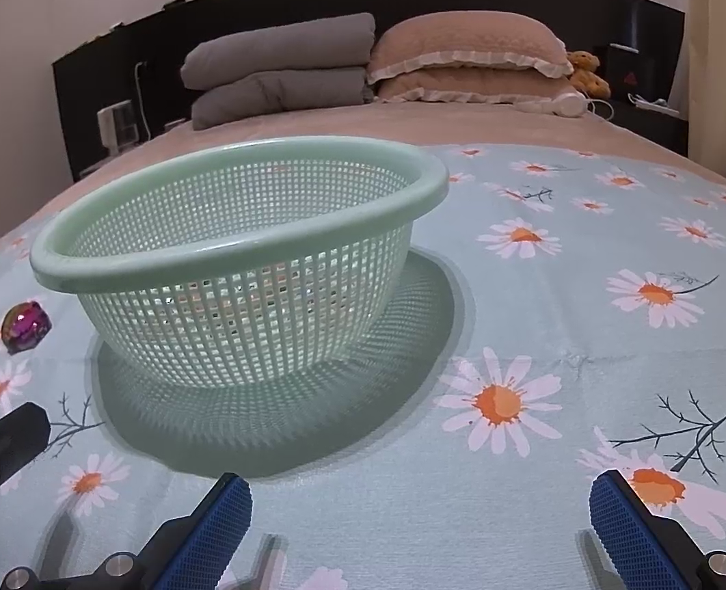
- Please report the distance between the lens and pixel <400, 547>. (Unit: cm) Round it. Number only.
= 11
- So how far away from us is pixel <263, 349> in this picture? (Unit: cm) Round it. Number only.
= 15
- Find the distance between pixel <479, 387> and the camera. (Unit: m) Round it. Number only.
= 0.17
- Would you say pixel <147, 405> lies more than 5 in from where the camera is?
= yep
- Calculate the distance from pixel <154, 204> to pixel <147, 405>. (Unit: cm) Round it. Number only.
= 14
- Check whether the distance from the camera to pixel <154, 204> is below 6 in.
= nope
